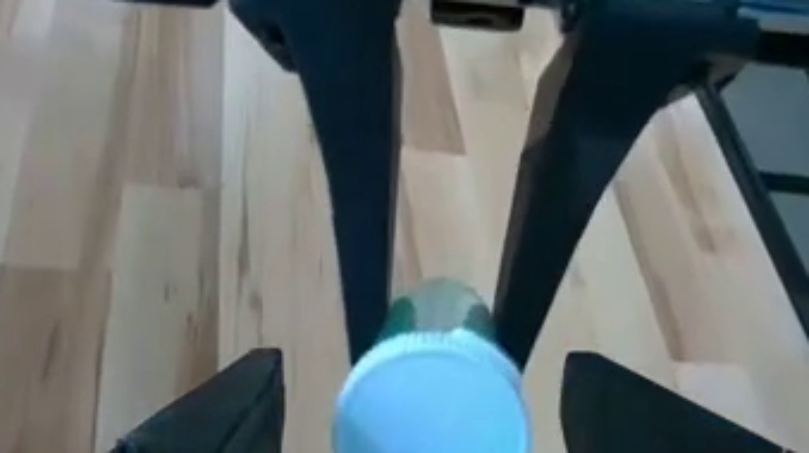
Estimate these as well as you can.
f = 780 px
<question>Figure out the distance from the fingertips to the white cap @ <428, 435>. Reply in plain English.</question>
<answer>Measured from the fingertips, the white cap @ <428, 435> is 7mm away.</answer>
